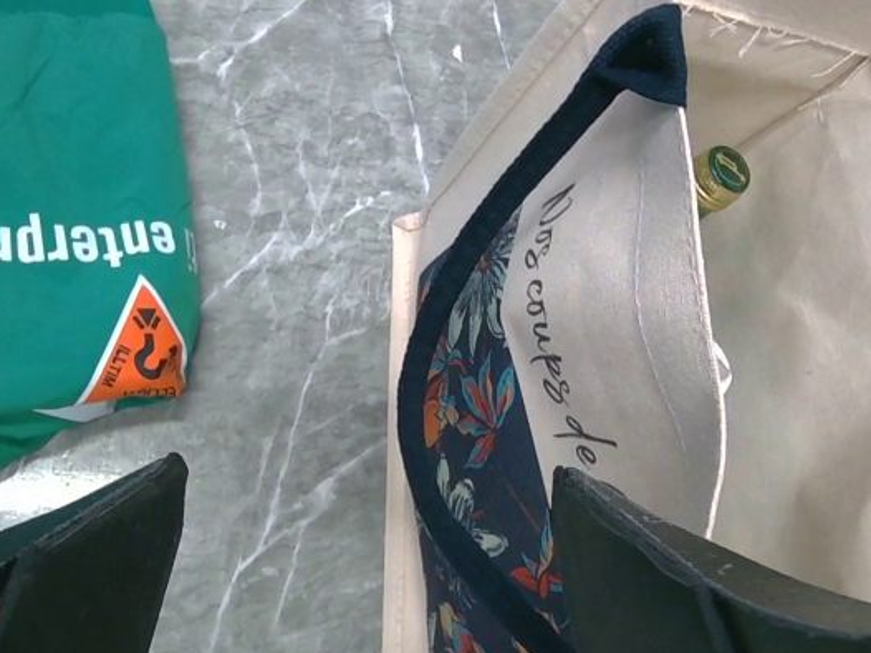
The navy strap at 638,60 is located 6.1 in from the end effector's fingertips.
